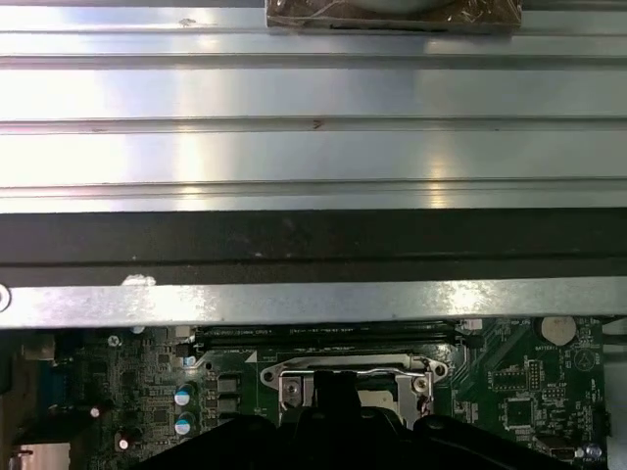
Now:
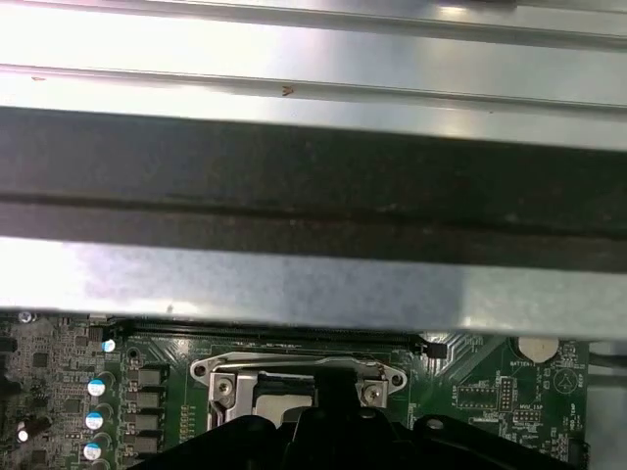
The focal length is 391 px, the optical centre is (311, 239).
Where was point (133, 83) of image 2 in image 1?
[183, 128]
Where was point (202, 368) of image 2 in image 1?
[269, 374]
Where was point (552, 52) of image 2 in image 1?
[545, 74]
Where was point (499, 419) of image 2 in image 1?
[530, 398]
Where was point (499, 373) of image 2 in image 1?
[526, 357]
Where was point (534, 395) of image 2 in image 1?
[558, 374]
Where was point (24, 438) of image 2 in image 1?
[124, 446]
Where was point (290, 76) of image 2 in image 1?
[320, 112]
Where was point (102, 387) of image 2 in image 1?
[187, 397]
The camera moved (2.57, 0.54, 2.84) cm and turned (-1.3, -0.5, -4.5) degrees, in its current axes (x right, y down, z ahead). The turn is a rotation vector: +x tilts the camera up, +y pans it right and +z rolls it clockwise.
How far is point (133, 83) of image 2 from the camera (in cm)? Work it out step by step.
In image 1: (183, 128)
Lens distortion: small
Corrected for the turn = (183, 128) rotated by (1.3, 0.5, 4.5) degrees = (195, 109)
Shift in x = 195 - 133 = 62 px
Pixels from centre = 195 - 311 = -116 px
Depth = (focal length × move right - pixels from centre × move ahead) / shift = (391 × 2.57 - (-116) × 2.84) / 62 = (1004.87 - (-329.44)) / 62 = 1334.31 / 62 = 21.5 cm
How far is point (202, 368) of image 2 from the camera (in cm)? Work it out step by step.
In image 1: (269, 374)
Lens distortion: small
Corrected for the turn = (269, 374) rotated by (1.3, 0.5, 4.5) degrees = (263, 360)
Shift in x = 263 - 202 = 61 px
Pixels from centre = 263 - 311 = -48 px
Depth = (focal length × move right - pixels from centre × move ahead) / shift = (391 × 2.57 - (-48) × 2.84) / 61 = (1004.87 - (-136.32)) / 61 = 1141.19 / 61 = 18.7 cm
